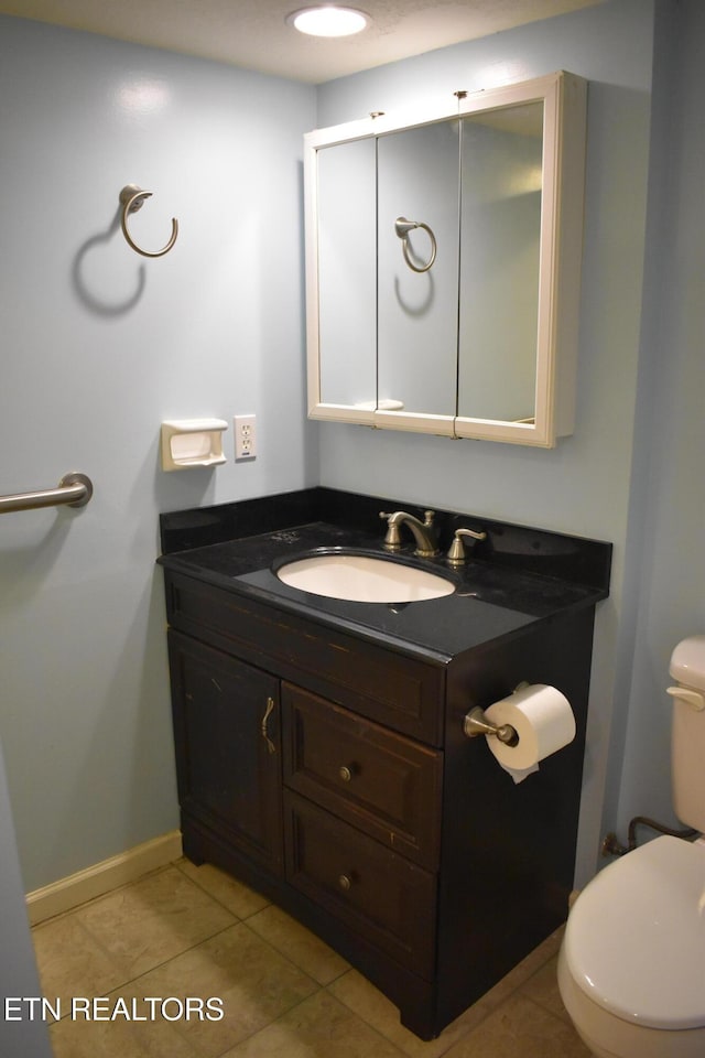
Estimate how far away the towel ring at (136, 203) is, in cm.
190.7
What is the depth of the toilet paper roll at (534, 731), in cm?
160.2
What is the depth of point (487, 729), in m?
1.596
